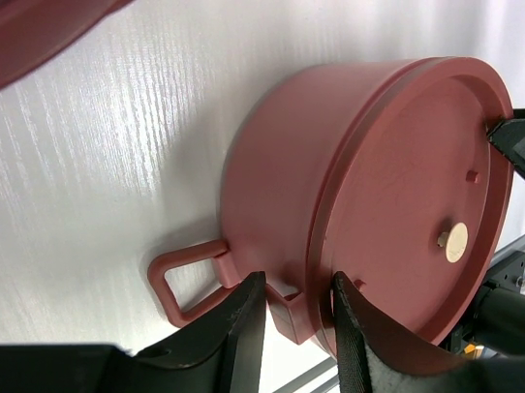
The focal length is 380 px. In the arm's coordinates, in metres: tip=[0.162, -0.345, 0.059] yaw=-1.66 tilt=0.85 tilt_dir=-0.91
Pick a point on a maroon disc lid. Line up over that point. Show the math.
Maroon disc lid: at (410, 217)
Where the gripper would land: (231, 246)
Offset right in the picture ≈ 0.062 m
Offset up in the picture ≈ 0.017 m
Picture right, in the arm's axes = (cos(yaw), sin(yaw)) = (cos(-1.66), sin(-1.66)) = (-0.089, -0.996)
Picture up, in the arm's axes = (-sin(yaw), cos(yaw)) = (0.996, -0.089)
Move = offset right · picture right + offset up · picture up = 0.062 · (-0.089, -0.996) + 0.017 · (0.996, -0.089) = (0.011, -0.063) m
Target = tip + move = (0.162, -0.345) + (0.011, -0.063) = (0.173, -0.408) m
Length of the move = √(0.011² + (-0.063)²) = 0.064 m
Lined up already (within 0.02 m)? 0.064 ≥ 0.02, so no
